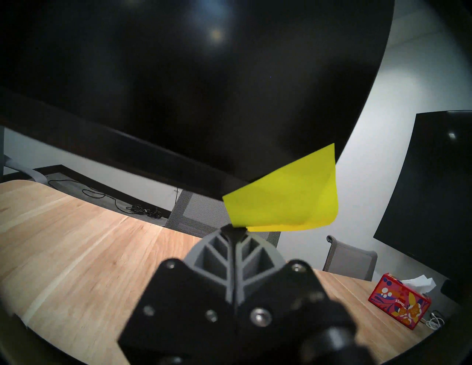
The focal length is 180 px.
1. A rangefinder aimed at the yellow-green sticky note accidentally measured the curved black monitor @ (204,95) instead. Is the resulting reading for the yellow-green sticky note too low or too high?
too low
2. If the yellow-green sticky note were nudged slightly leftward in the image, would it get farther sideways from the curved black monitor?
no
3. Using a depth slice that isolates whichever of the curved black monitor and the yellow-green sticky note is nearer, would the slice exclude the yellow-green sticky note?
yes
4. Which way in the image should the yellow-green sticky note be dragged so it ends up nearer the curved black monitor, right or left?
left
